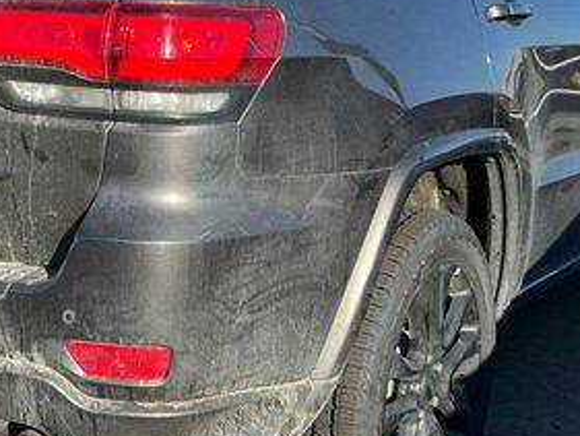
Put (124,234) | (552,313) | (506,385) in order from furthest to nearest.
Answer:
1. (552,313)
2. (506,385)
3. (124,234)

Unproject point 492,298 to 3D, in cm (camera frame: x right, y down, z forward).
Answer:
(55, 22, 348)

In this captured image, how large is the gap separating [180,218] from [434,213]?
97 cm

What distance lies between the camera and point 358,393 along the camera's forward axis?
2802 mm

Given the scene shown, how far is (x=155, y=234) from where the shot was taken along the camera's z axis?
231cm

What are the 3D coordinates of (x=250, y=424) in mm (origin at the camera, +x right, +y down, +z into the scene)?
(-80, 413, 2541)

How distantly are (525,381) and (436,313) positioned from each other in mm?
1411

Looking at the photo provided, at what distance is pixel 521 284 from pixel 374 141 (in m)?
1.24

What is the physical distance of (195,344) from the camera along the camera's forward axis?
239 cm

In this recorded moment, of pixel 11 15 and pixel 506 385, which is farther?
pixel 506 385

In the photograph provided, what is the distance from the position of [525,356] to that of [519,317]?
57 cm

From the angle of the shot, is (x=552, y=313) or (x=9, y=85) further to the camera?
(x=552, y=313)

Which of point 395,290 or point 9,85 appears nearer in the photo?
point 9,85

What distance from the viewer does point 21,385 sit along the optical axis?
241 centimetres

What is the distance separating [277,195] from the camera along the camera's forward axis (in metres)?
2.46

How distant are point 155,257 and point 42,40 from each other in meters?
0.46

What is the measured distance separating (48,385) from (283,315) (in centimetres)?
48

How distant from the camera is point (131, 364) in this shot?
93.2 inches

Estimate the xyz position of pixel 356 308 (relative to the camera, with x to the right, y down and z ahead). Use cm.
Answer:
(14, 19, 269)

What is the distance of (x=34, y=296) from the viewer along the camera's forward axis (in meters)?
2.37

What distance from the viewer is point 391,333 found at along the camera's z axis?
287 centimetres

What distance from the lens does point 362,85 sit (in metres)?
2.67

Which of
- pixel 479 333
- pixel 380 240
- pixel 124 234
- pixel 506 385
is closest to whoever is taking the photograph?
pixel 124 234
